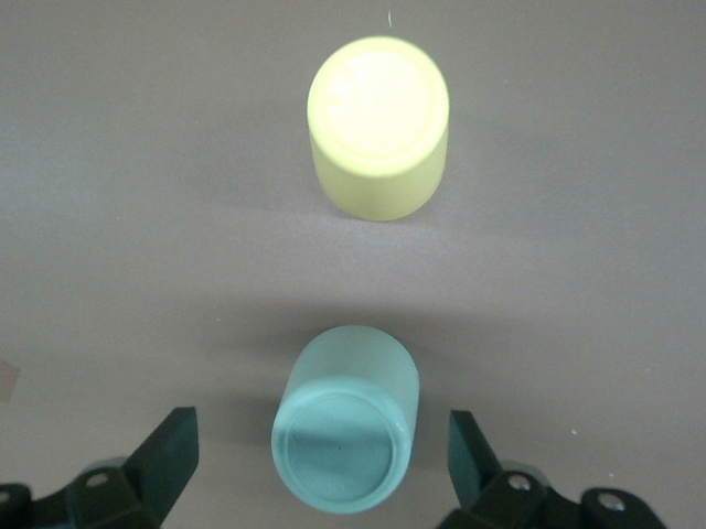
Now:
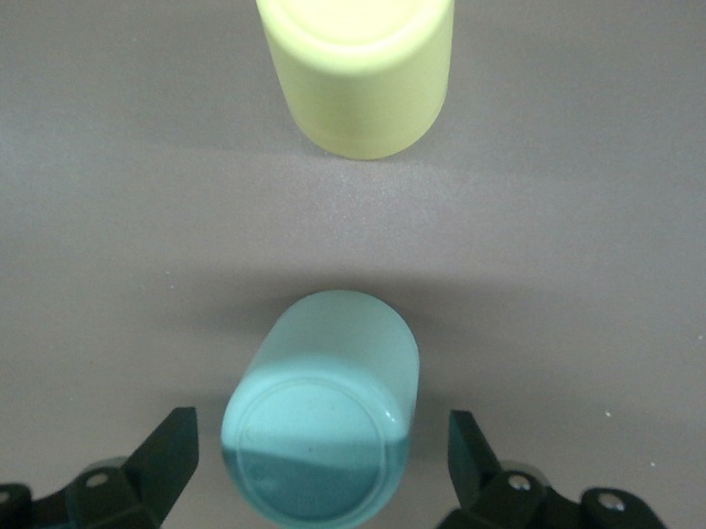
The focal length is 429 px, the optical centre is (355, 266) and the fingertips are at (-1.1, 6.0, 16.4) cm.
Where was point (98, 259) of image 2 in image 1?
[157, 295]
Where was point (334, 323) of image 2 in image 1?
[354, 353]
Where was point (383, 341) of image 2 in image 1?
[392, 367]
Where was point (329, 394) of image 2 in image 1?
[354, 407]
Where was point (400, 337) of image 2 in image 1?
[405, 365]
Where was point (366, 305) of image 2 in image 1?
[377, 338]
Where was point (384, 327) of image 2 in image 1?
[392, 356]
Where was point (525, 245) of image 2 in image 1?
[506, 291]
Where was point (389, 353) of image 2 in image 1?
[397, 377]
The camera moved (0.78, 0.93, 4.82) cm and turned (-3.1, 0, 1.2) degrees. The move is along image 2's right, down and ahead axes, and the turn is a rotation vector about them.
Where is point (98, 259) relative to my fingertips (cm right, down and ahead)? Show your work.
Match in image 1: (157, 295)
Lens distortion: small
Corrected for the turn = (157, 295) rotated by (3.1, 0, -1.2) degrees = (158, 276)
Shift in x = 158 − 98 = 60 px
Pixels from centre = 158 − 355 = -197 px
Depth = (focal length × move right − pixels from centre × move ahead) ÷ shift = (429 × 0.78 − (-197) × 4.82) ÷ 60 = (334.62 − (-949.54)) ÷ 60 = 1284.16 ÷ 60 = 21.4 cm
Right of the camera = (x − centre x) × depth ÷ focal length = (98 − 355) × 21.4 ÷ 429 = -12.8 cm
Down from the camera = (y − centre y) × depth ÷ focal length = (259 − 266) × 21.4 ÷ 429 = -0.3 cm
Offset = (right, down, depth) − fingertips = (-12.8, -0.3, 21.4) − (-1.1, 6.0, 16.4) = (-11.7, -6.3, 5.0) cm
Between the fingers? no
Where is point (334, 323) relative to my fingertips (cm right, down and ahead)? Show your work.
Match in image 1: (354, 353)
Lens distortion: small
Corrected for the turn = (354, 353) rotated by (3.1, 0, -1.2) degrees = (356, 329)
Shift in x = 356 − 334 = 22 px
Pixels from centre = 356 − 355 = 1 px
Depth = (focal length × move right − pixels from centre × move ahead) ÷ shift = (429 × 0.78 − 1 × 4.82) ÷ 22 = (334.62 − 4.82) ÷ 22 = 329.8 ÷ 22 = 15.0 cm
Right of the camera = (x − centre x) × depth ÷ focal length = (334 − 355) × 15.0 ÷ 429 = -0.7 cm
Down from the camera = (y − centre y) × depth ÷ focal length = (323 − 266) × 15.0 ÷ 429 = 2.0 cm
Offset = (right, down, depth) − fingertips = (-0.7, 2.0, 15.0) − (-1.1, 6.0, 16.4) = (0.4, -4.0, -1.4) cm
Between the fingers? no
